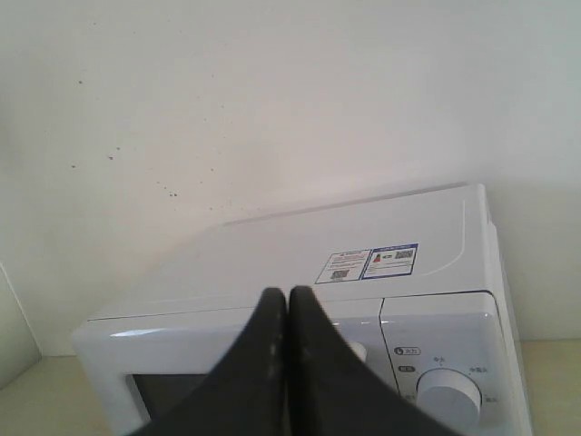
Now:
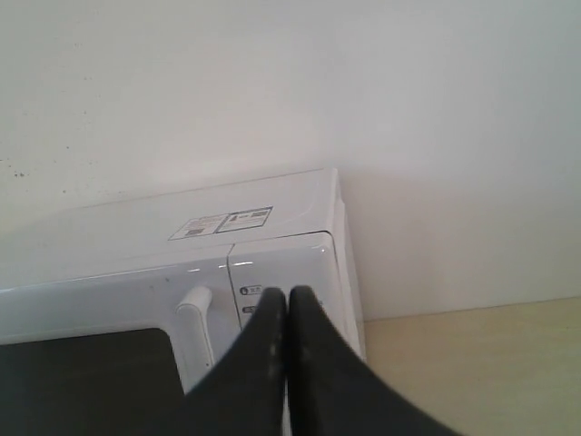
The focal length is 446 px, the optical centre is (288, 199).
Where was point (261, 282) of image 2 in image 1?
[418, 345]
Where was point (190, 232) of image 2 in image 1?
[334, 273]
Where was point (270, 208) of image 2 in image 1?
[415, 246]
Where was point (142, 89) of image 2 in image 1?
[275, 113]
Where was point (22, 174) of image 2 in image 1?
[175, 195]
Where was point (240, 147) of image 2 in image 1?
[373, 163]
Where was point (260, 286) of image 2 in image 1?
[417, 348]
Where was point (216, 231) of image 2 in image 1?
[362, 276]
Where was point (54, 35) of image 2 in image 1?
[195, 70]
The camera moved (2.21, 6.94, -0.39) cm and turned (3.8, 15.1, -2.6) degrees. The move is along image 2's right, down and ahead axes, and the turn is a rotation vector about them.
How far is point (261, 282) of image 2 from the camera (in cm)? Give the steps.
Match in image 1: (418, 345)
Lens distortion: small
Without the rotation = (418, 345) rotated by (-3.8, -15.1, 2.6) degrees = (291, 375)
Disparity in y = 375 − 282 = 93 px
Pixels from centre = 375 − 199 = 176 px
Depth = (focal length × move down − pixels from centre × move ahead) / disparity = (446 × 6.94 − 176 × (-0.39)) / 93 = (3095.24 − (-68.64)) / 93 = 3163.88 / 93 = 34.0 cm
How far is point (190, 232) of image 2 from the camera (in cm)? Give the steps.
Match in image 1: (334, 273)
Lens distortion: small
Without the rotation = (334, 273) rotated by (-3.8, -15.1, 2.6) degrees = (211, 304)
Disparity in y = 304 − 232 = 72 px
Pixels from centre = 304 − 199 = 105 px
Depth = (focal length × move down − pixels from centre × move ahead) / disparity = (446 × 6.94 − 105 × (-0.39)) / 72 = (3095.24 − (-40.95)) / 72 = 3136.19 / 72 = 43.6 cm
